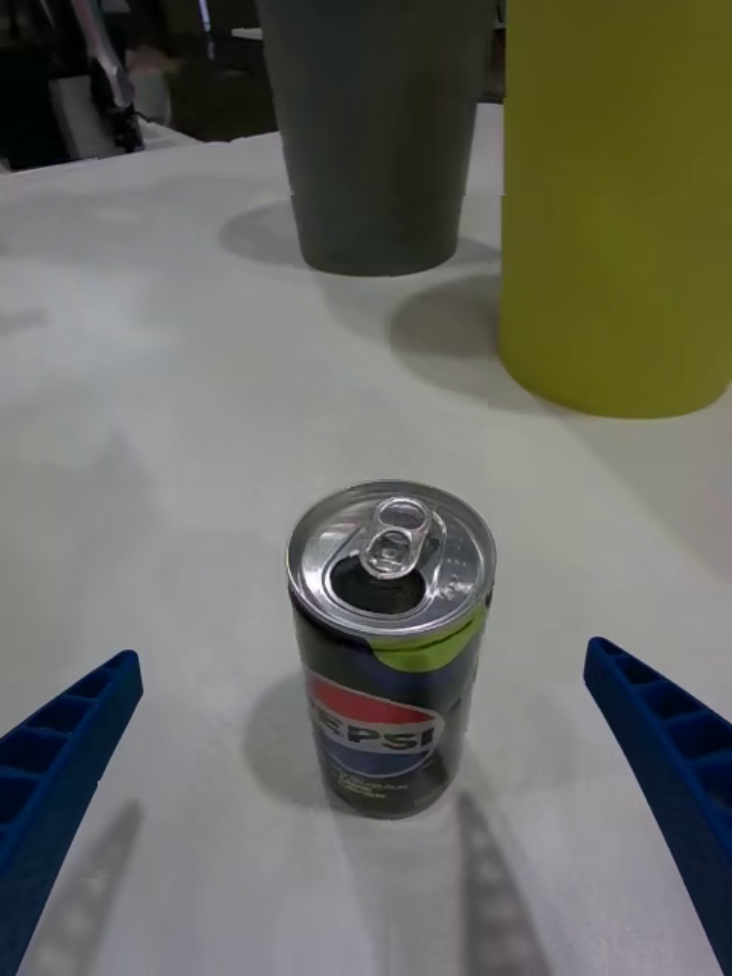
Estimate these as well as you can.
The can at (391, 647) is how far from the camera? 132 millimeters
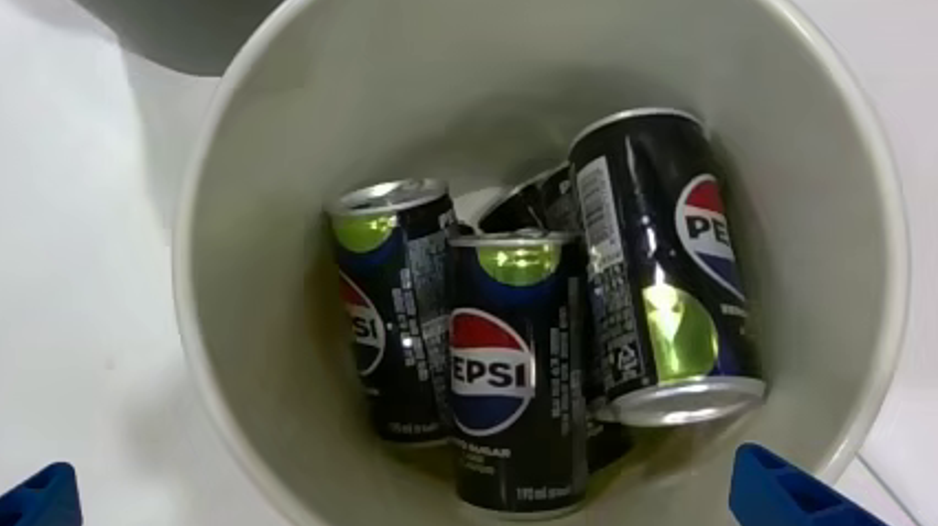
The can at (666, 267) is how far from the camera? 289 millimeters
